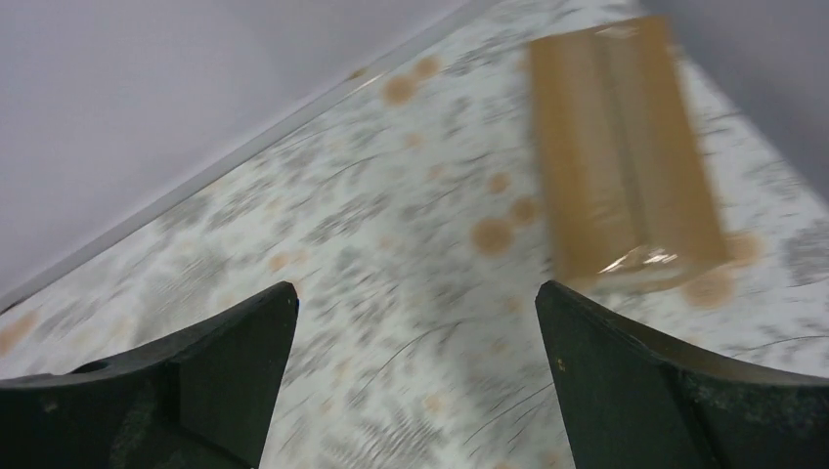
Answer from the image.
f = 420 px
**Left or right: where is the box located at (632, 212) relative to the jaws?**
Right

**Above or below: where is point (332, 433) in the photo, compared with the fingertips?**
Below

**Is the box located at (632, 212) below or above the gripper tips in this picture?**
Above

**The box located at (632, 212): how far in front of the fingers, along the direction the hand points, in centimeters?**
9.6 cm

